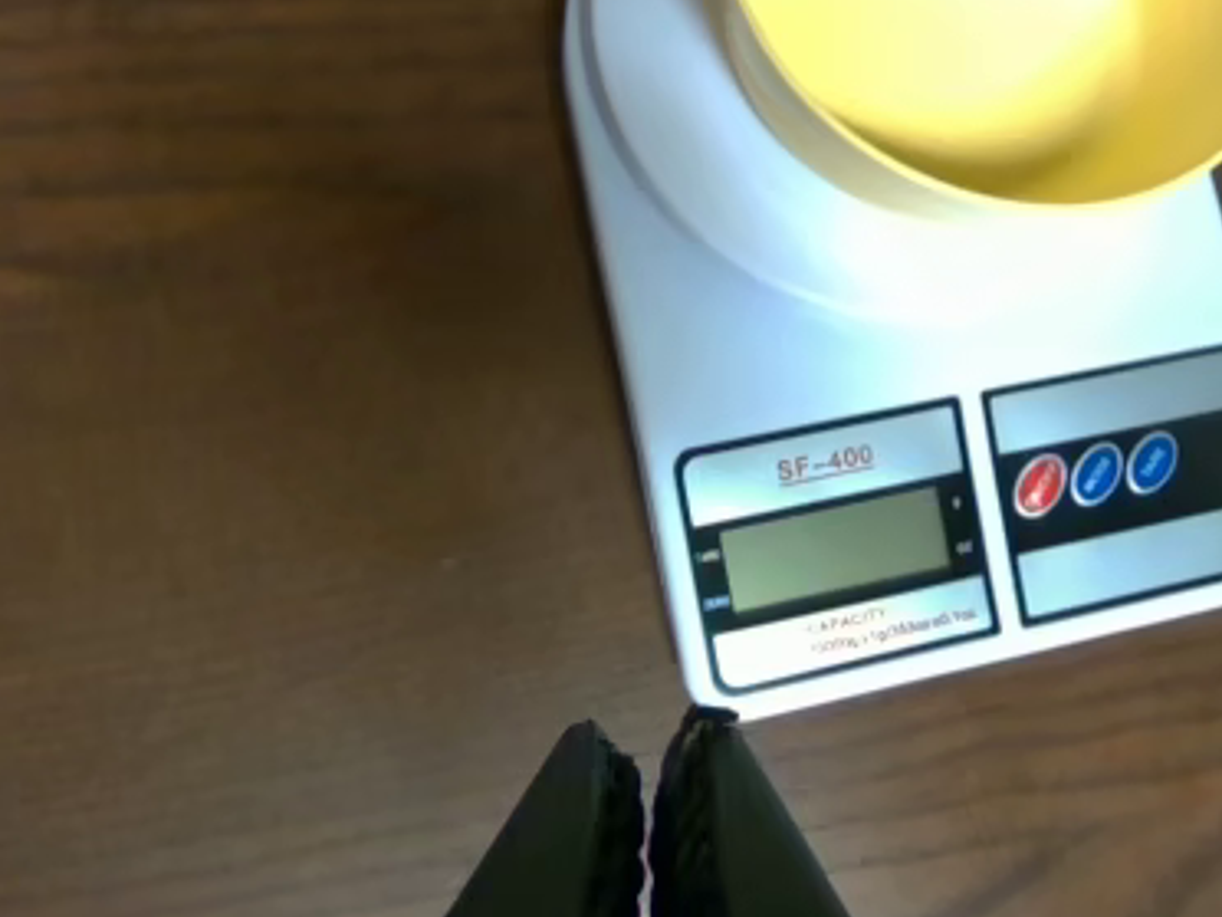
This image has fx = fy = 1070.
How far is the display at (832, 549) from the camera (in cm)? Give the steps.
Actual span ≈ 5.1 cm
Edge pixels: (729, 572), (944, 526)
Span in the image = √((944 − 729)² + (572 − 526)²) = 220 px
Distance = focal length × actual span ÷ span in the image = 1070 × 5.1 ÷ 220 = 24.8 cm
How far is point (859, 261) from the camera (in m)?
0.232
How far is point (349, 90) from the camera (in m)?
0.261
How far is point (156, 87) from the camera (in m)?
0.255
